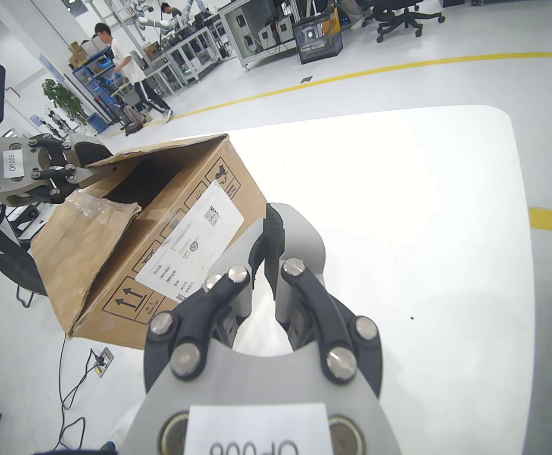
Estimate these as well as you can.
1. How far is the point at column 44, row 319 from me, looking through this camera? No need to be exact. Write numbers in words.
One hundred fifty-one centimetres
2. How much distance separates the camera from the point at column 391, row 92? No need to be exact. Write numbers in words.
One hundred forty-nine centimetres
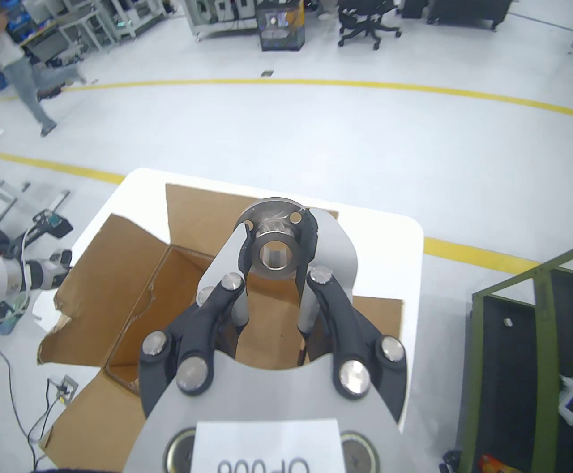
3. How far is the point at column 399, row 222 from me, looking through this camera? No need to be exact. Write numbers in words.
Fifty-three centimetres
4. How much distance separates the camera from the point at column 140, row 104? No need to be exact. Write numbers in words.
Two hundred thirty centimetres
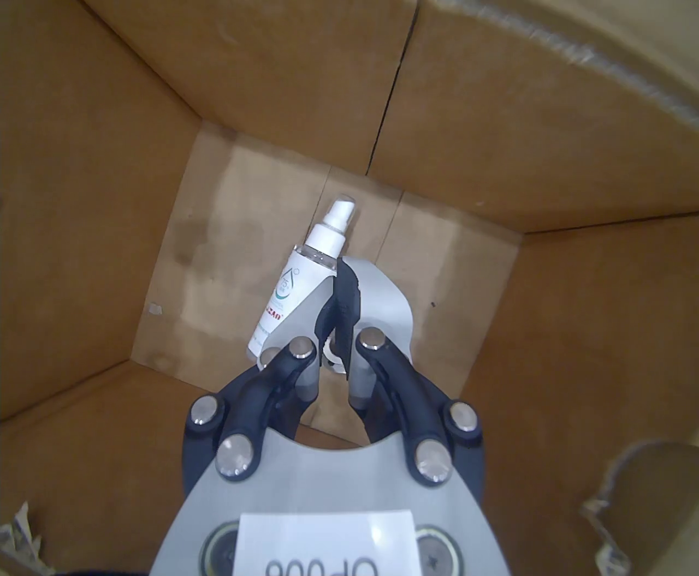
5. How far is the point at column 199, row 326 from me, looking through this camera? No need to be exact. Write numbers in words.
Twenty-two centimetres
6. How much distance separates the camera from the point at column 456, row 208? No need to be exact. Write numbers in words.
Twenty-one centimetres
